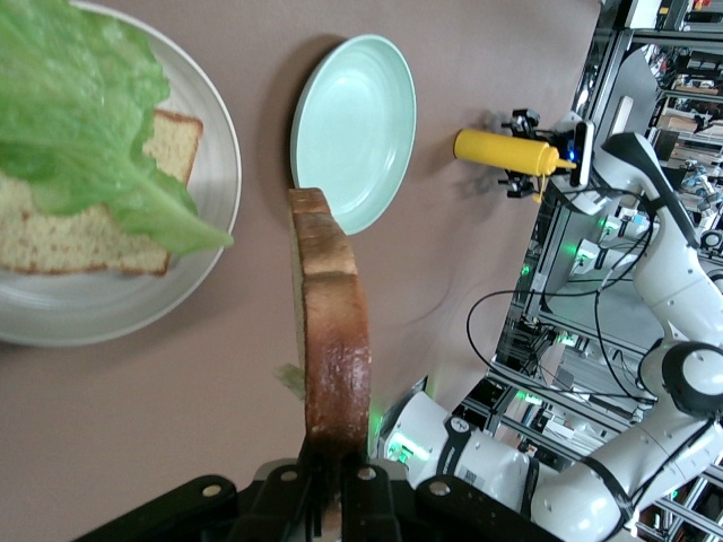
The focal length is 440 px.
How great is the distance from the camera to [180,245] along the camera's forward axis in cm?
29.6

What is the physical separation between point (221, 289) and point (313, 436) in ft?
0.990

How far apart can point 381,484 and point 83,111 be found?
23.3 cm

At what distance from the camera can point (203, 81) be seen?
292mm

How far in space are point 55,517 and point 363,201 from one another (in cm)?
40.6

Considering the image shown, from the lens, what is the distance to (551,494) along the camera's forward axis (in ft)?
2.388

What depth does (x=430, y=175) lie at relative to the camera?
668 mm

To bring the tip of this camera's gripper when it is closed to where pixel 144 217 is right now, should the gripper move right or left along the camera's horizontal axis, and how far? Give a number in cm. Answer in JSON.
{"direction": "left", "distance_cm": 12.8}

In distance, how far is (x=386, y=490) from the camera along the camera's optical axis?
111 millimetres

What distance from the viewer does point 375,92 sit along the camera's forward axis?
46.9 centimetres

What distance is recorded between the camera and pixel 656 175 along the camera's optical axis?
0.691 meters

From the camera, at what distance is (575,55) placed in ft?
3.633

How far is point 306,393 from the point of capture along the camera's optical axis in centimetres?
11.8

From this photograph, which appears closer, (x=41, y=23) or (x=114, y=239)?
(x=41, y=23)

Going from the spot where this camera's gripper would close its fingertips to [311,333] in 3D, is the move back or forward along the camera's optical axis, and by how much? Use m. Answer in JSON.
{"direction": "back", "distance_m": 0.051}

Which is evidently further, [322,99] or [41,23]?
[322,99]

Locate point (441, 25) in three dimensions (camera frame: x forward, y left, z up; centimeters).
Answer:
(54.7, -9.6, 31.6)

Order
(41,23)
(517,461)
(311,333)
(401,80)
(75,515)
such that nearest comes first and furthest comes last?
(311,333) < (41,23) < (75,515) < (401,80) < (517,461)

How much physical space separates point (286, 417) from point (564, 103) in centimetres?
110.0

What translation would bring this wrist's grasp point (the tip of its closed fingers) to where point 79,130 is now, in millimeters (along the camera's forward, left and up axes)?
(62, 139, 138)

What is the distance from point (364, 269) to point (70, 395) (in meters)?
0.367

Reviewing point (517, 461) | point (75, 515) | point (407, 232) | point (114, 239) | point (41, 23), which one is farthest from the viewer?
point (517, 461)

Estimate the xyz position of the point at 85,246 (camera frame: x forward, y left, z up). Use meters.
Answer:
(0.277, 0.179, 0.019)

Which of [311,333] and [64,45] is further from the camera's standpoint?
[64,45]

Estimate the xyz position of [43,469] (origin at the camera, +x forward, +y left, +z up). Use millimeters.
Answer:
(317, 235, -141)

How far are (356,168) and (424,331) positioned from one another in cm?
46.8

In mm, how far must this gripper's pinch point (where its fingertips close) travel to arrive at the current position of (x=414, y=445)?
760
